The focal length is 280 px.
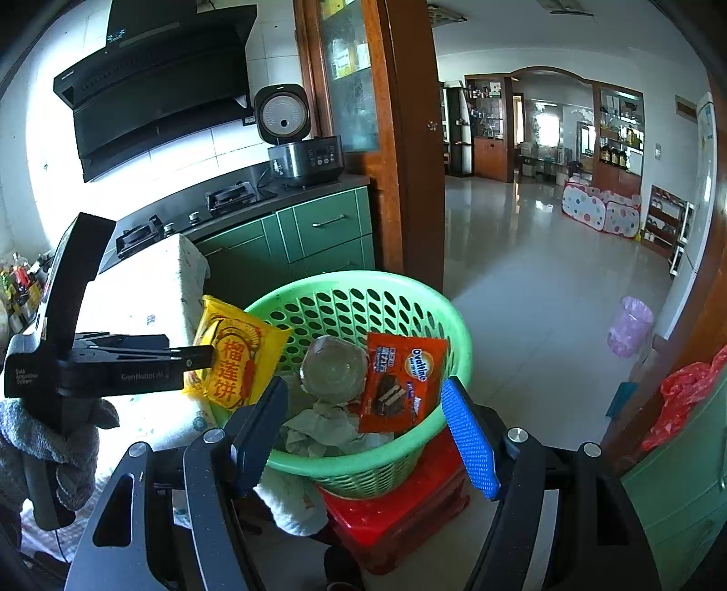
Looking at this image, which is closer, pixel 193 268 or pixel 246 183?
pixel 193 268

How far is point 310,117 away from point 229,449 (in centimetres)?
138.8

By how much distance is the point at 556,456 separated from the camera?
2.59 inches

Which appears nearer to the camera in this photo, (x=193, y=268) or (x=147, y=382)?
(x=147, y=382)

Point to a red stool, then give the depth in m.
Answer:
(400, 509), 0.321 m

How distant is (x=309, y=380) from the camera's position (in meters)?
0.269

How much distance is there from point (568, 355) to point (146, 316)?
1.562m

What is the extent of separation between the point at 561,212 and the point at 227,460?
406.4 cm

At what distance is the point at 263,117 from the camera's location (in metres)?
0.952

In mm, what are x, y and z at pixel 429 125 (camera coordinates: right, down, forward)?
(269, -735, 920)

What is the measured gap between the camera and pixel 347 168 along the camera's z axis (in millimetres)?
1188

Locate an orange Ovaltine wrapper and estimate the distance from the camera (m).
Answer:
(400, 382), 0.284 m

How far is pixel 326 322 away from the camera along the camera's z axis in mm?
399

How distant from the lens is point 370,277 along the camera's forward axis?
0.365 metres

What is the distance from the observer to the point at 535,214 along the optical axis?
2747 mm

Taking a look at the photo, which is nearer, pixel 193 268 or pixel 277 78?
pixel 193 268

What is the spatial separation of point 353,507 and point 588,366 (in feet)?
4.298

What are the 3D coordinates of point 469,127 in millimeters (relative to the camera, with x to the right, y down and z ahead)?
(1900, -3224, 3952)

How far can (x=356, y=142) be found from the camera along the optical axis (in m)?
1.124

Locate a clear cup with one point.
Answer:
(334, 368)
